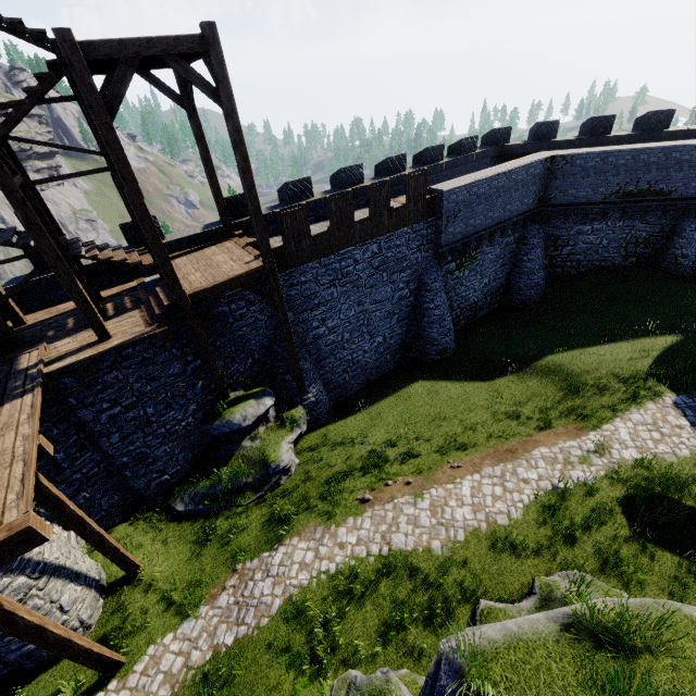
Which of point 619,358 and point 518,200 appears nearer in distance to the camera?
point 619,358

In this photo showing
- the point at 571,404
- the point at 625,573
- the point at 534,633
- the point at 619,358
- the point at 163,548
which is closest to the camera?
the point at 534,633

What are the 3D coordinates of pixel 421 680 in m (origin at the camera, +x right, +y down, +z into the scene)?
(1.47, 6.64, 6.95)

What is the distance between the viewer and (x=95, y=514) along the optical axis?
438 inches

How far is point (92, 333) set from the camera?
10.7 m

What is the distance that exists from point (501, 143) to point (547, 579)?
2363cm

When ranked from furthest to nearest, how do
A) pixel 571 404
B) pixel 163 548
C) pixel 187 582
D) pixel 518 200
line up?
1. pixel 518 200
2. pixel 571 404
3. pixel 163 548
4. pixel 187 582

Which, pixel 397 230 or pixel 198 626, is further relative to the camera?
pixel 397 230

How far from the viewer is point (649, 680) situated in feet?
13.0

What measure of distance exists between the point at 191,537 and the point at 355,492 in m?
5.70

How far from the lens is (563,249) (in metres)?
22.0

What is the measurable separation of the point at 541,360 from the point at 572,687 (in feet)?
49.6

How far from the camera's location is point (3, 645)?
26.6ft

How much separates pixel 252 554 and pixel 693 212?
27781 mm

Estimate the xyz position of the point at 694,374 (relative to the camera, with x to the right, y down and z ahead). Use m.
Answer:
(26.59, 2.05, 26.72)

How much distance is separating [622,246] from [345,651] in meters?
25.1

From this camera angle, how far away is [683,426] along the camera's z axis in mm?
12250

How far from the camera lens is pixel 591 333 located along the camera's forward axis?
18.1m

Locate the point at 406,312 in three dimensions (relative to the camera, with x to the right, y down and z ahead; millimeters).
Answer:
(3111, -1890, 18609)

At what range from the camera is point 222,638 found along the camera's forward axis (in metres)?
9.05

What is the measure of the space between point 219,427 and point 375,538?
652cm

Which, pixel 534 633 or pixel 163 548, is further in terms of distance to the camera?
pixel 163 548

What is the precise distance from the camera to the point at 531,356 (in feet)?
59.2
